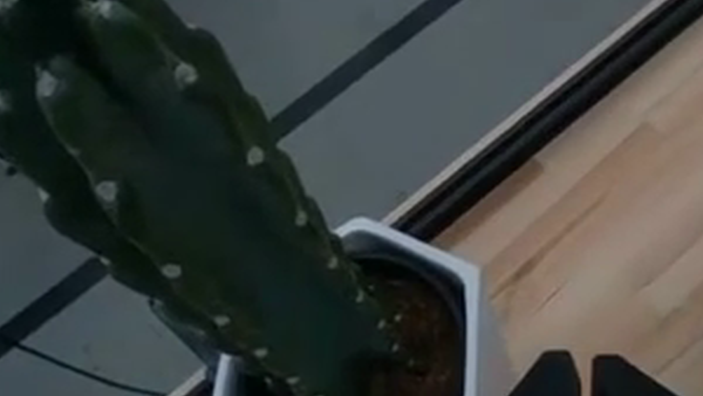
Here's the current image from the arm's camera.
Input: Is the point at (439, 228) less than 79 cm from the camera?
A) No
B) Yes
Output: B
Input: When you look at this photo, can you tell me which of the two, the point at (685, 165) or the point at (460, 305), is positioned farther away from the camera that took it?
A) the point at (685, 165)
B) the point at (460, 305)
Output: A
Input: Along the viewing direction, how far away is the point at (24, 214)?
A) 462 cm
B) 211 cm
Output: B
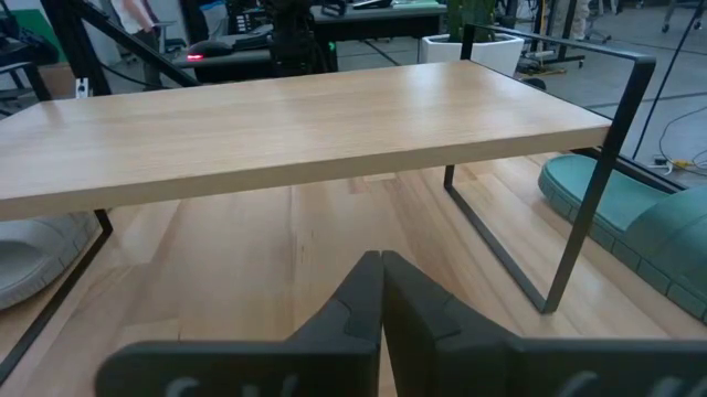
Input: Is the point at (339, 193) less than 100 cm from the camera?
A) No
B) Yes
Output: B
Input: When you look at this photo, can you tell me which of the two, the point at (317, 143) or the point at (592, 93), is positioned farther away from the camera that took it?
A) the point at (317, 143)
B) the point at (592, 93)
Output: B
Input: Along the viewing direction, how far away is the point at (556, 105)?
A) 80 cm
B) 151 cm
C) 42 cm
D) 22 cm
Output: D
